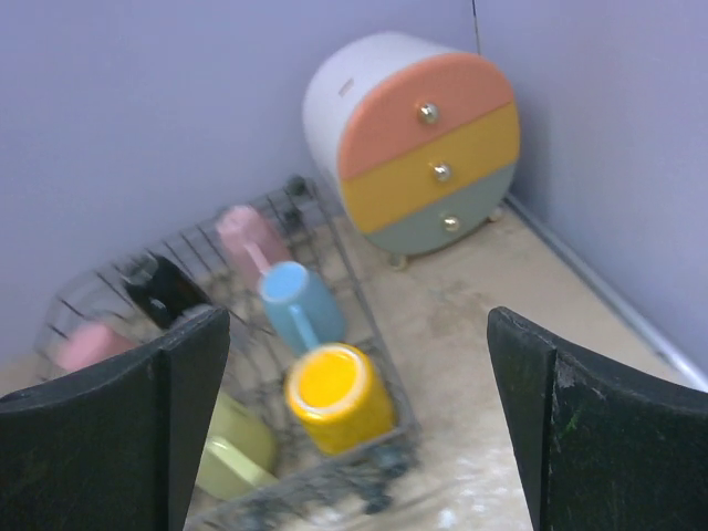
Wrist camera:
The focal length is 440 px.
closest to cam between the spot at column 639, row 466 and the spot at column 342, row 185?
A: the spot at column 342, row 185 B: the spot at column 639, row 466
B
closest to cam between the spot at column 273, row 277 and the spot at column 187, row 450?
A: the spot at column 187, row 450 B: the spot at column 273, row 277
A
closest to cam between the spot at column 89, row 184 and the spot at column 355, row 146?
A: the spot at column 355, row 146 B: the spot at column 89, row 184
A
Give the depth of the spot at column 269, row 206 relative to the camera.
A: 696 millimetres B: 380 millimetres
A
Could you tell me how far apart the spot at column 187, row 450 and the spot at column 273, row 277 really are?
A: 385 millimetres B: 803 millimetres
A
